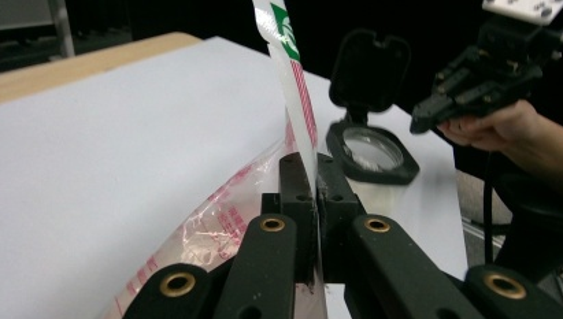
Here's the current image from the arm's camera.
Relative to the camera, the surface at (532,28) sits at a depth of 24 centimeters.
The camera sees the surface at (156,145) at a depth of 33 centimeters.
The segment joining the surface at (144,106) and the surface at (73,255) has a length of 22 centimeters.
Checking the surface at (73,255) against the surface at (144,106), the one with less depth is the surface at (73,255).
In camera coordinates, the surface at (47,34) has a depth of 180 centimeters.
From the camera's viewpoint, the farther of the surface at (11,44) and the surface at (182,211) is the surface at (11,44).
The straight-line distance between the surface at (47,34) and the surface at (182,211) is 219 centimeters.
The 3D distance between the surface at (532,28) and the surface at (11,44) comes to 239 centimeters.
